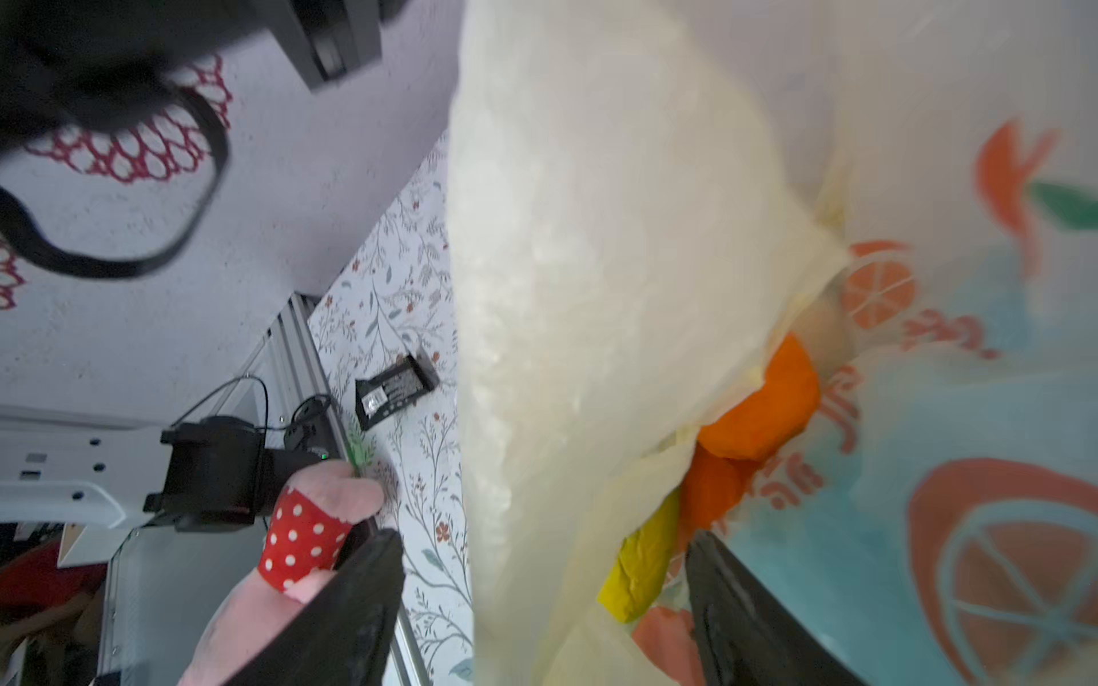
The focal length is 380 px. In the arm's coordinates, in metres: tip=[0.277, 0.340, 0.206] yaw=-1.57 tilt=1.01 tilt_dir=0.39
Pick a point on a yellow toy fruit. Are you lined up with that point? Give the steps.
Yellow toy fruit: pixel (644, 563)
Going straight down, the gripper lands at: (633, 540)
Offset right in the picture ≈ 0.002 m
Offset up in the picture ≈ -0.007 m
Picture right, in the arm's axes = (cos(yaw), sin(yaw)) = (cos(-1.57), sin(-1.57)) = (0.001, -1.000)
Picture up, in the arm's axes = (-sin(yaw), cos(yaw)) = (1.000, 0.001)
Move = offset right × picture right + offset up × picture up = 0.002 × (0.001, -1.000) + (-0.007) × (1.000, 0.001) = (-0.007, -0.002) m
Goal = tip + move = (0.277, 0.340) + (-0.007, -0.002) = (0.270, 0.338) m
Distance to move = √((-0.007)² + (-0.002)²) = 0.007 m
Lined up (within 0.02 m)? 0.007 < 0.02, so yes
